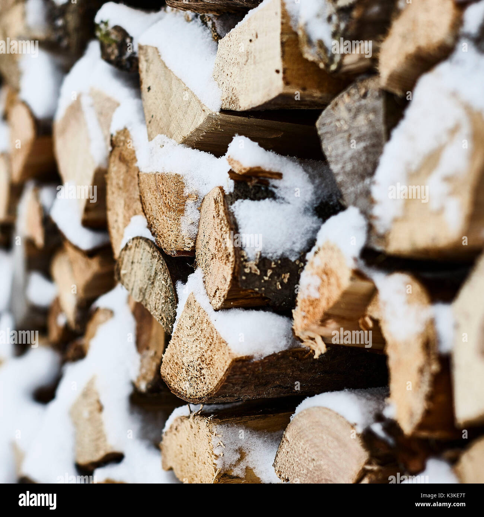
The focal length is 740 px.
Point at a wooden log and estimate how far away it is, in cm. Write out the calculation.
Pixel: (252, 356)
Edges: (168, 344), (384, 378)
Size in pixels = sqrt((384 - 168)**2 + (378 - 344)**2) = 219 px
Actual size ~ 20.0 cm
Distance from the camera = focal length * actual size / size in pixels = 740 * 20.0 / 219 = 67.6 cm
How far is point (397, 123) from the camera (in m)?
0.55
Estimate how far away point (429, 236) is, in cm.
51.8
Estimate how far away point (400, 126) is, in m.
0.55
